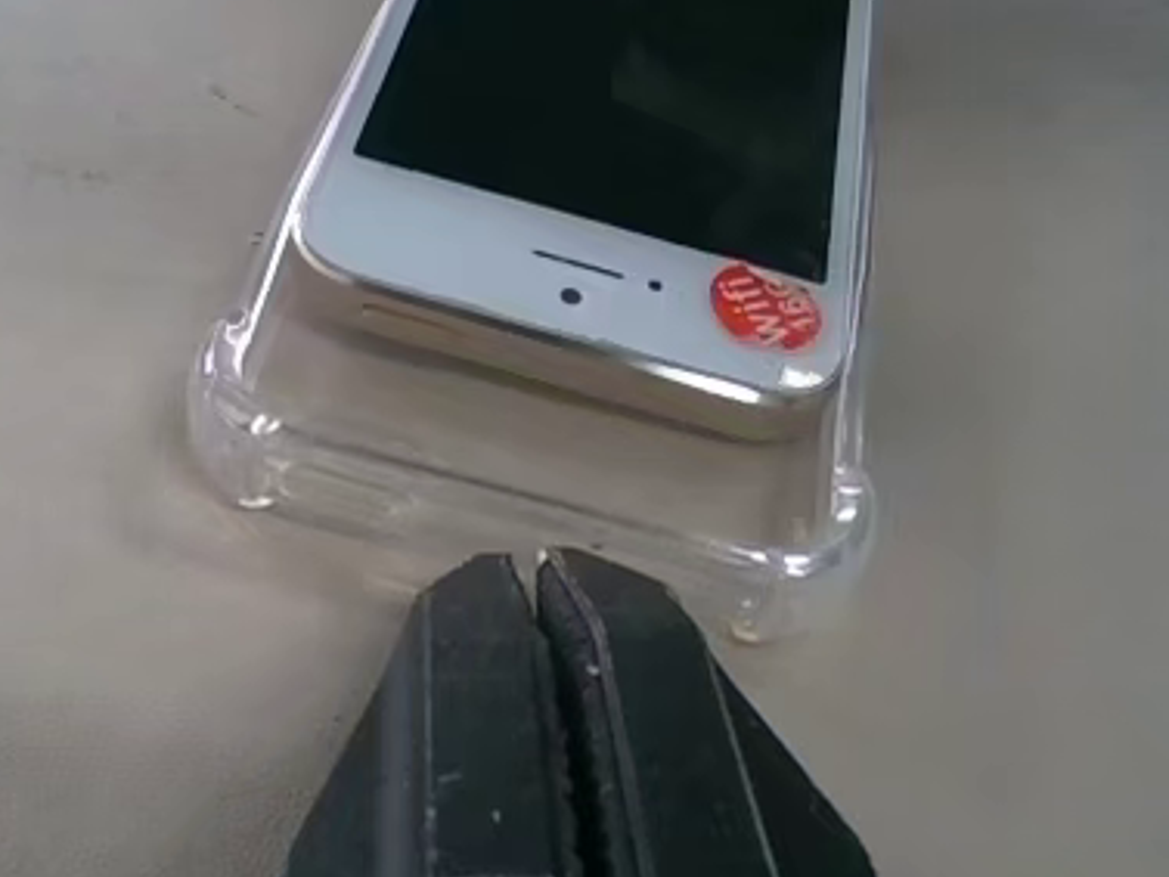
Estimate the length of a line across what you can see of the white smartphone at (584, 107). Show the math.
Real size ≈ 5.9 cm
Edge pixels: (341, 99), (867, 118)
Size in the image = sqrt((867 - 341)^2 + (118 - 99)^2) = 526 px
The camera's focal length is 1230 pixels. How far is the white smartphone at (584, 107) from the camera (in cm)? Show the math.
Depth = focal length * real size / size in the image = 1230 * 5.9 / 526 = 13.8 cm
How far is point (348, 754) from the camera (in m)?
0.079
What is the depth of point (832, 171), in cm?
13.1
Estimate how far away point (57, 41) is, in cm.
14.5
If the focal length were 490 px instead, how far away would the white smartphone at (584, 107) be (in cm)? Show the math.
Depth = focal length * real size / size in the image = 490 * 5.9 / 526 = 5.5 cm
